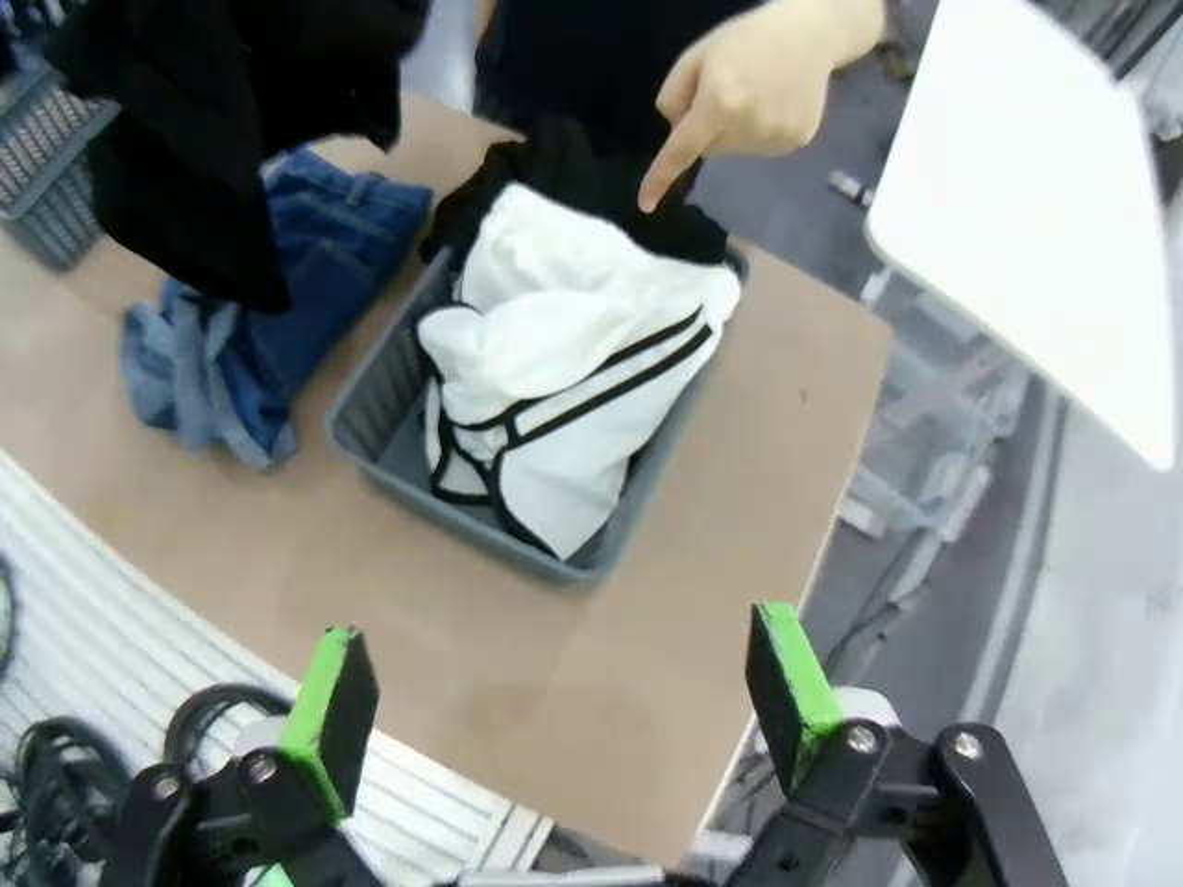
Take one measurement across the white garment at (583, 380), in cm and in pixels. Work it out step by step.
Real size ≈ 17.5 cm
Opposite edges: (458, 303), (657, 427)
Apparent size = √((657 − 458)² + (427 − 303)²) = 234 px
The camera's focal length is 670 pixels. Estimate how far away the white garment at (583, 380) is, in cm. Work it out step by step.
Distance from the camera = focal length × real size / apparent size = 670 × 17.5 / 234 = 50.1 cm
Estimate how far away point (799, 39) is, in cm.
32.2
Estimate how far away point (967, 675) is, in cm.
150.6
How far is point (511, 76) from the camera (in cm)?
76.8
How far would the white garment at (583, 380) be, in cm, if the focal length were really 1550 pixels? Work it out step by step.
Distance from the camera = focal length × real size / apparent size = 1550 × 17.5 / 234 = 115.9 cm
